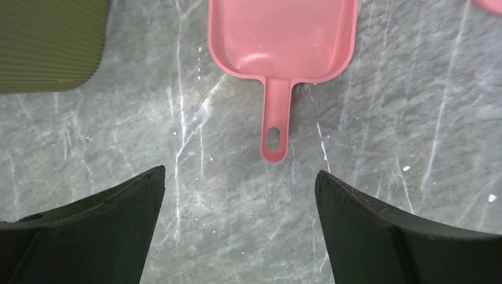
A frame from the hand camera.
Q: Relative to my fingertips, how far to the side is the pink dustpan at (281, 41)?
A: right by 3.7cm
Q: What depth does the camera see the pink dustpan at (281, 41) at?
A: approximately 26.5cm
